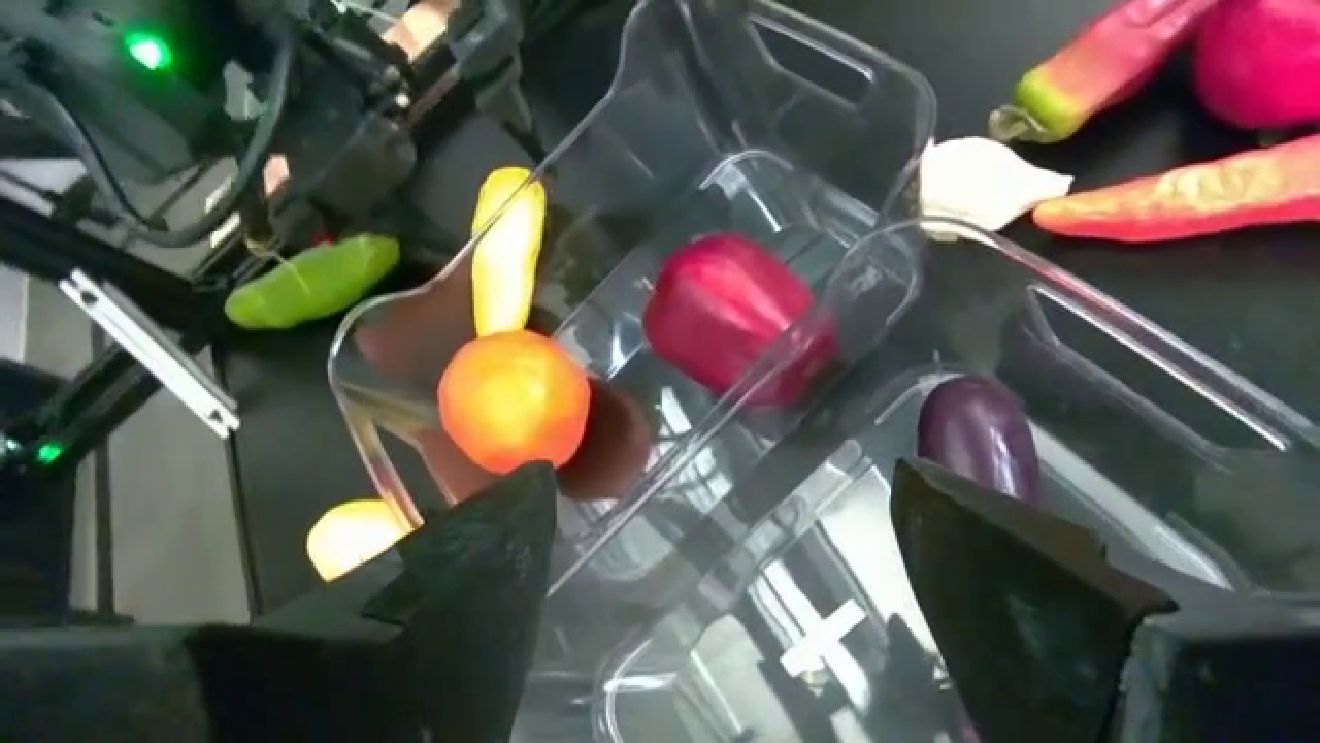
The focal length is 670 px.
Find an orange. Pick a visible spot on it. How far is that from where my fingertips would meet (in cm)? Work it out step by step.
Where the fingertips would meet: pixel (741, 489), depth: about 10.9 cm
Orange: pixel (516, 389), depth: about 32.2 cm
Ahead = object depth - fingertip depth = 32.2 - 10.9 = 21.3 cm
Right of the fingertips: about -8.7 cm
Down from the fingertips: about -1.2 cm
Straight-line distance = sqrt(ahead^2 + right^2 + down^2) = sqrt(21.3^2 + (-8.7)^2 + (-1.2)^2) = 23.0 cm
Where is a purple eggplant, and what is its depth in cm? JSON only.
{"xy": [974, 430], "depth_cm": 25.2}
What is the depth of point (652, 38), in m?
0.324
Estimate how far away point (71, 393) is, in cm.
59.5
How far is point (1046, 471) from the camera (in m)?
0.271
